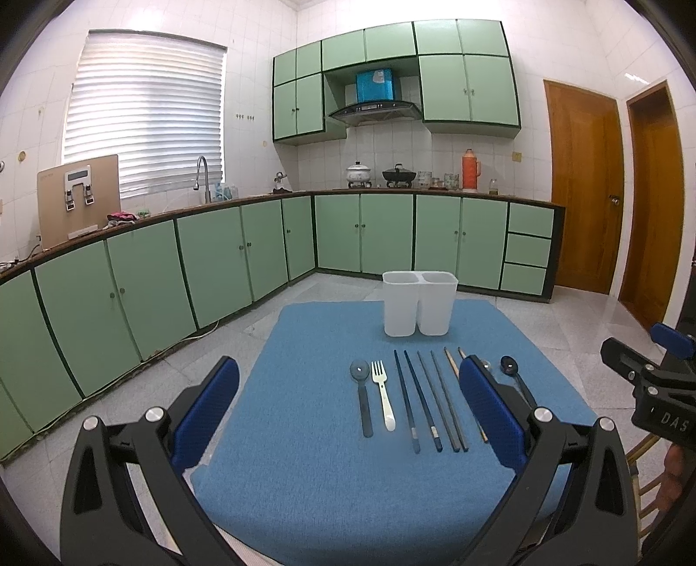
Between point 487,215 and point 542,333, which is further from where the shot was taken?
Point 487,215
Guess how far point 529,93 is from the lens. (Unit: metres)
About 1.58 meters
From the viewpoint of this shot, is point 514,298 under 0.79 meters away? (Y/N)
N
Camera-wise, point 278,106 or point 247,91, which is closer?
Point 247,91
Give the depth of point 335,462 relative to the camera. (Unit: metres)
About 0.28 meters
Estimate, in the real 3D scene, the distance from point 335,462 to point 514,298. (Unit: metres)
About 2.07 meters
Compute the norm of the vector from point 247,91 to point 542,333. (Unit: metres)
About 3.19 meters
